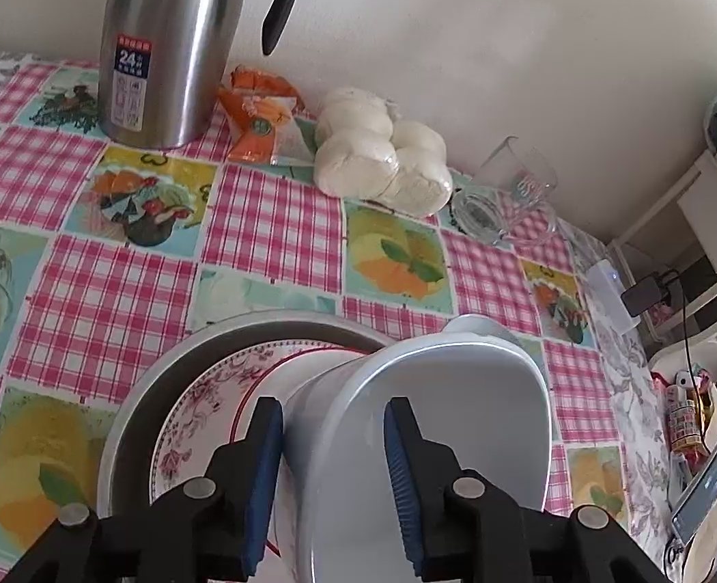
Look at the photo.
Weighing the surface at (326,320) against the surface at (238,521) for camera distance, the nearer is the surface at (238,521).
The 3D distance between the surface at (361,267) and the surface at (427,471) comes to 306 mm.
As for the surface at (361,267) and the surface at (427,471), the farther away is the surface at (361,267).
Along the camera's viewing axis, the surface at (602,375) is 475 mm out.
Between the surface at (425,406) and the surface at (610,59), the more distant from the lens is the surface at (610,59).
